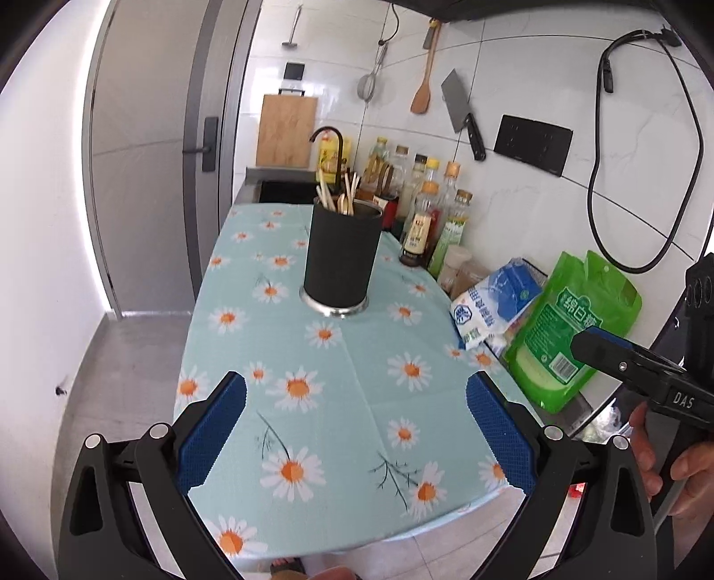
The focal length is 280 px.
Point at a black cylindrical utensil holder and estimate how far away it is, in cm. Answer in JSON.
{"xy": [343, 242], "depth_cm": 37.7}
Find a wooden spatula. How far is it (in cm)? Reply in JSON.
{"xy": [420, 105], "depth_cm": 68.4}
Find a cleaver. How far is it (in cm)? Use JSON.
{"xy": [452, 87], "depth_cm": 52.9}
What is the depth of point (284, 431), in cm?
26.1
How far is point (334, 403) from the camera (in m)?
0.306
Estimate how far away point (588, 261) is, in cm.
26.8
